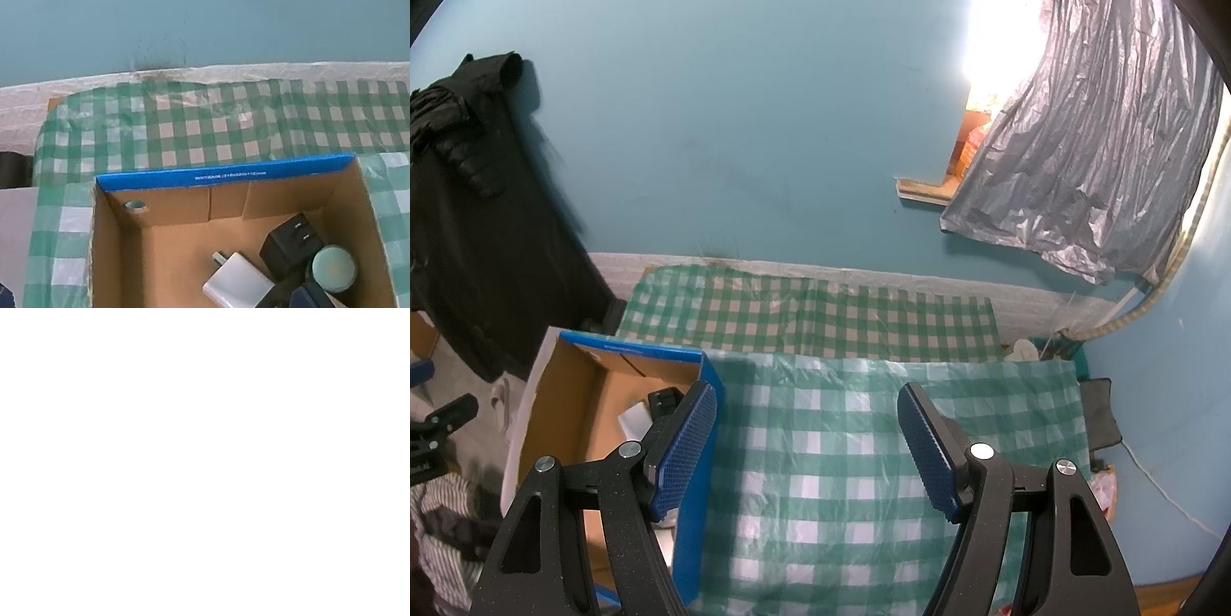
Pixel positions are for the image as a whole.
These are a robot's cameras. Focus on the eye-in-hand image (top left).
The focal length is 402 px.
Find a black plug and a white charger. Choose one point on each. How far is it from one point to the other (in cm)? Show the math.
Black plug: pixel (294, 243), depth ≈ 32.7 cm
White charger: pixel (237, 286), depth ≈ 35.2 cm
Difference across the image ≈ 6.1 cm
Depth difference = 35.2 - 32.7 = 2.5 cm
Straight-line distance = √(difference across the image² + depth difference²) = √(6.1² + 2.5²) = 6.6 cm
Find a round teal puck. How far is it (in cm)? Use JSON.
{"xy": [332, 267], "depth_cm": 31.3}
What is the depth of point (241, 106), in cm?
87.5
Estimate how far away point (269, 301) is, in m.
0.341
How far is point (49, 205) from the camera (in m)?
0.444
